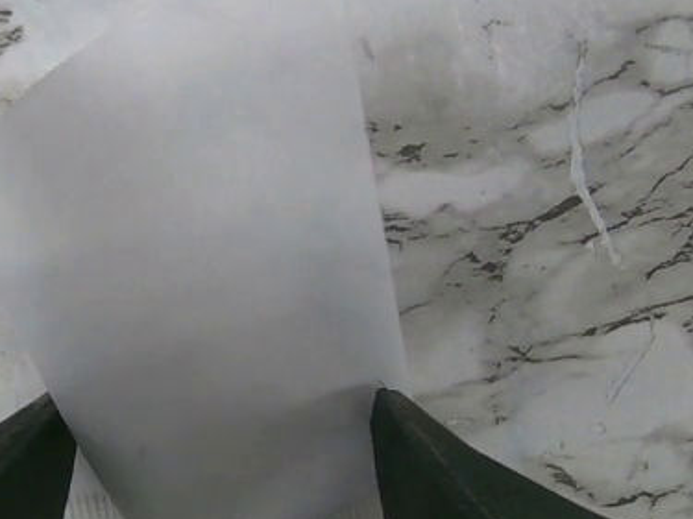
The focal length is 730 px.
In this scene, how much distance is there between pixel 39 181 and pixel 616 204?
11.3 cm

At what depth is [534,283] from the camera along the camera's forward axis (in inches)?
6.00

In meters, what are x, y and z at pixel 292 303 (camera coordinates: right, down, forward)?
(-0.011, 0.009, 0.146)

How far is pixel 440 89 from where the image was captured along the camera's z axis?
0.14 metres

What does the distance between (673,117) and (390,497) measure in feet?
0.30

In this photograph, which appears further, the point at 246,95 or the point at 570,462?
the point at 570,462

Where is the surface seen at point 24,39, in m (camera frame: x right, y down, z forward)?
(-0.060, -0.041, 0.132)

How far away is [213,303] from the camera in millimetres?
144

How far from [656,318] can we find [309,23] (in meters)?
0.09

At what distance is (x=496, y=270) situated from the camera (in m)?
0.15

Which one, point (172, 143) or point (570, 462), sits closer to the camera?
point (172, 143)

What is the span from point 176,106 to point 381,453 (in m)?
0.08

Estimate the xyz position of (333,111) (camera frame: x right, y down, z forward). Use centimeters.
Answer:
(-0.3, -2.8, 14.1)

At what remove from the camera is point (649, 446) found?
16.2cm

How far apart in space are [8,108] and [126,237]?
0.108 feet

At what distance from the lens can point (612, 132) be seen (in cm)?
14.9

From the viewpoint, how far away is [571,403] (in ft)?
0.52

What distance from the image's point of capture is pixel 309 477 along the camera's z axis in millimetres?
153

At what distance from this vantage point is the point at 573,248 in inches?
5.98

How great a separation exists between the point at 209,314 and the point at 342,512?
5.3 cm

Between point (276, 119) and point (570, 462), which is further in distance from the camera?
point (570, 462)
